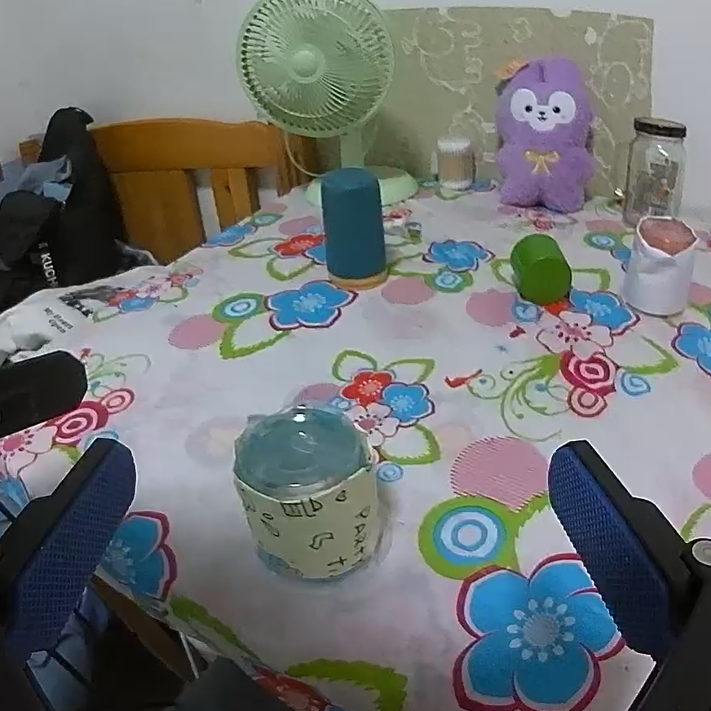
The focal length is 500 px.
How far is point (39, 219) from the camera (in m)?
0.929
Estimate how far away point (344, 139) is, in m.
0.727
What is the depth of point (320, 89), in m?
0.602
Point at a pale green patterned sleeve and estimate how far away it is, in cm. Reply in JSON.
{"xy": [310, 496], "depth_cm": 19.0}
